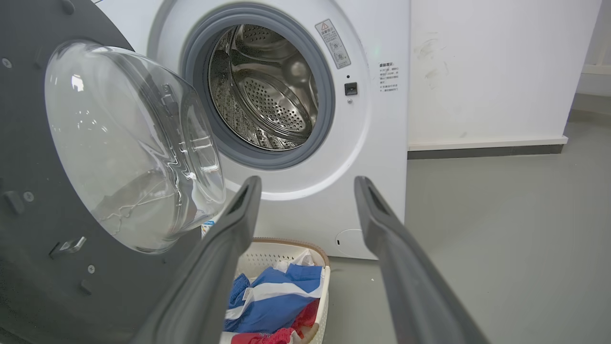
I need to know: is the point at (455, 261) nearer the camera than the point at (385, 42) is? no
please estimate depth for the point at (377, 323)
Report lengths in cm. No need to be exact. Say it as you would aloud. fifty-three centimetres
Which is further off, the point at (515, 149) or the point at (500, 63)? the point at (515, 149)
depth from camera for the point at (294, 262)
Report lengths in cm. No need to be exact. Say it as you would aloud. fifty-eight centimetres
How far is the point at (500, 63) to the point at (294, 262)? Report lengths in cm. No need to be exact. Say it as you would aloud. ninety-eight centimetres
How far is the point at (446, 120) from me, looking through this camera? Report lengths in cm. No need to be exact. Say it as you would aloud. ninety-seven centimetres
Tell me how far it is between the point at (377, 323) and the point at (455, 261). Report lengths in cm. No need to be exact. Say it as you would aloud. twenty-eight centimetres
